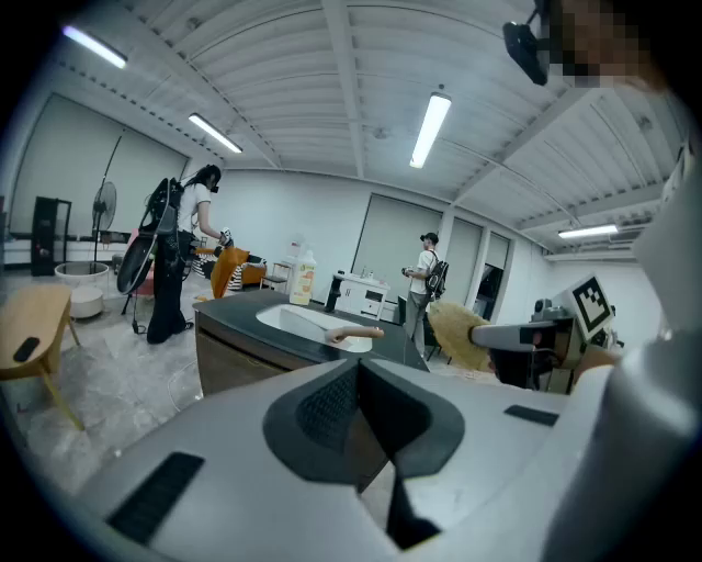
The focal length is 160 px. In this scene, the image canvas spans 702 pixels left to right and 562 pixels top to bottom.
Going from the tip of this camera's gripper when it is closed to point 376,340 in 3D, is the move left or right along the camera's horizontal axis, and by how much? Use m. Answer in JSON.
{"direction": "right", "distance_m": 0.079}

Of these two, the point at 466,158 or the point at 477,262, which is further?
the point at 477,262

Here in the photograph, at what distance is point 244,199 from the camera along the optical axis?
3.353 meters

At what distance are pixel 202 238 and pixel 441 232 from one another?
548.6 cm

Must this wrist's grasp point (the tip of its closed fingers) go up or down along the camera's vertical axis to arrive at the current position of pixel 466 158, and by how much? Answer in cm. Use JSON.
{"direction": "up", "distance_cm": 180.3}

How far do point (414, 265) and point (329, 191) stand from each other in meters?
2.365

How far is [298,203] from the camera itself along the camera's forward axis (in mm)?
3309

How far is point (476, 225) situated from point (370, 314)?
3.046m

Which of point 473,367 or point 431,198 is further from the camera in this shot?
point 431,198

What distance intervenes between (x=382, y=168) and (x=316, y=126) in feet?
4.571

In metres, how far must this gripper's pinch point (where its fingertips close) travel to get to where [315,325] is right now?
0.418

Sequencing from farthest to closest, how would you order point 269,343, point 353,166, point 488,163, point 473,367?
point 353,166 > point 488,163 > point 269,343 > point 473,367

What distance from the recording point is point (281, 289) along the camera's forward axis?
10.231 feet

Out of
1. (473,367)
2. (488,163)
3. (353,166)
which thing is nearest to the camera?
(473,367)

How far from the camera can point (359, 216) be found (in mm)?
3269

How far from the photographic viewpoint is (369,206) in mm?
3304

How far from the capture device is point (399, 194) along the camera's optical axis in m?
3.181

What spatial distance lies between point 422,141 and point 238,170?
14.344ft

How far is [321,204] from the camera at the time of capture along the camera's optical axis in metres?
3.290

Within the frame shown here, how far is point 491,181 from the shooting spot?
2.002m

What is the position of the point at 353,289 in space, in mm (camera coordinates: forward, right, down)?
(2818, -9, 189)

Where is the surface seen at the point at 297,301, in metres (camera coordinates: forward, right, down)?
(0.781, -0.277, 0.113)

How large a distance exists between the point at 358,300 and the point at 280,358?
243.3 centimetres

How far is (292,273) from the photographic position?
121.67 inches

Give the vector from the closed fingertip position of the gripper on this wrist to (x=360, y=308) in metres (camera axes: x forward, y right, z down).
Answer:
(2.714, 0.097, 0.480)

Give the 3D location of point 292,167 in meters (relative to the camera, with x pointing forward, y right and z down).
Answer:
(3.146, -1.376, -2.465)

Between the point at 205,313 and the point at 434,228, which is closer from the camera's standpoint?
the point at 205,313
